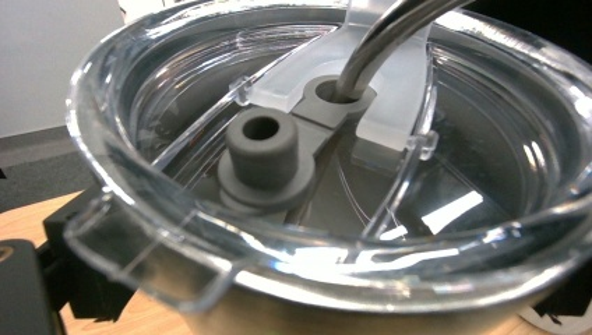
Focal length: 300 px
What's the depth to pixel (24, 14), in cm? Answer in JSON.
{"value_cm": 115.7}
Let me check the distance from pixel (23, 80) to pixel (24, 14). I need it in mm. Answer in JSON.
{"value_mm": 272}
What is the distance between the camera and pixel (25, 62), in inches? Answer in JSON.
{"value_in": 48.9}
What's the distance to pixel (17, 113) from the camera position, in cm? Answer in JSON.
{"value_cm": 133.6}
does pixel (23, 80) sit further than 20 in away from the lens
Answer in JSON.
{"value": true}
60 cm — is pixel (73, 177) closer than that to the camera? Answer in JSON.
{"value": false}
